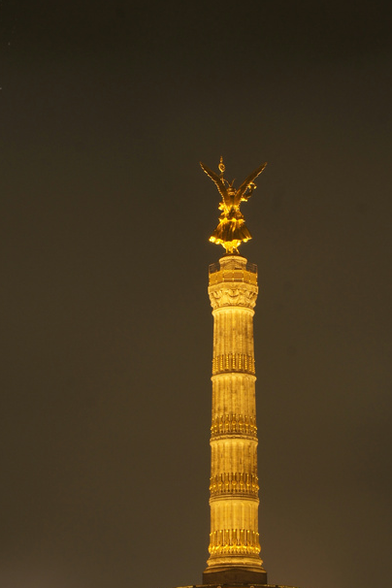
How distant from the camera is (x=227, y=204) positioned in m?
53.0

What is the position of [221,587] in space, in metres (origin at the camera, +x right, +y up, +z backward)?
(1.06, -12.21, -42.65)

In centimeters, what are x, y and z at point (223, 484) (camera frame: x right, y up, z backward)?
(124, -855, -4634)

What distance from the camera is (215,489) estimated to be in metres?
46.6

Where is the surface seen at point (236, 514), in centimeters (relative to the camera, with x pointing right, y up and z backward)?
(178, -979, -4571)

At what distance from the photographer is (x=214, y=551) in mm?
45488

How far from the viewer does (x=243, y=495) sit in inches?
1809

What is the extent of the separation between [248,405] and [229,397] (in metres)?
0.96

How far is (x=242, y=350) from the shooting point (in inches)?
1922

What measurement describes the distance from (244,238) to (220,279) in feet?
9.23

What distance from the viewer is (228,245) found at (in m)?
51.8

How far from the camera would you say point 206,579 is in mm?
44234

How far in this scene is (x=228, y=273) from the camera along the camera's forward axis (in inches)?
1985

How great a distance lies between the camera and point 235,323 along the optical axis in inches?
1947
